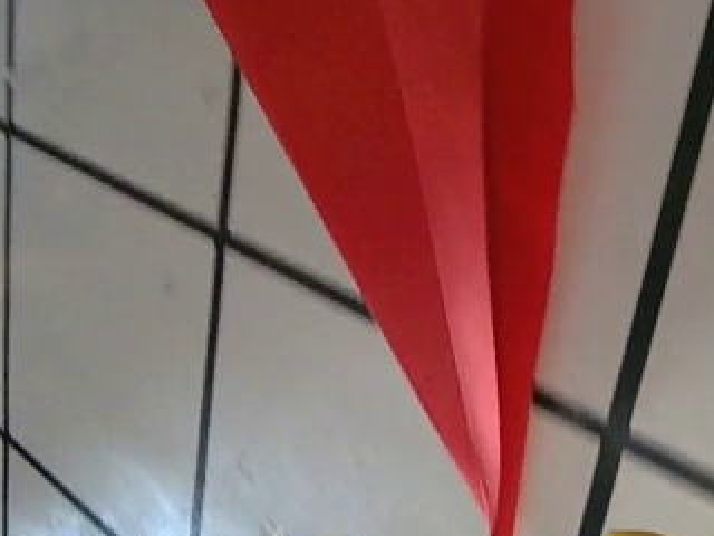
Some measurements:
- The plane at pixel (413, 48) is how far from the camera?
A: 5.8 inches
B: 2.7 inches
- A
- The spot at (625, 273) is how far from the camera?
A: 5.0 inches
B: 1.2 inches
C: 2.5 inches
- A
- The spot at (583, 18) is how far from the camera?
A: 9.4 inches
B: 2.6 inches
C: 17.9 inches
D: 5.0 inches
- D
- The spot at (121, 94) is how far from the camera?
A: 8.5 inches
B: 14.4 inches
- A
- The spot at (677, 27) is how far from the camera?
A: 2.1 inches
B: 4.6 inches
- B
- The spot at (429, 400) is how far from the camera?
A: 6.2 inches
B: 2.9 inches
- A
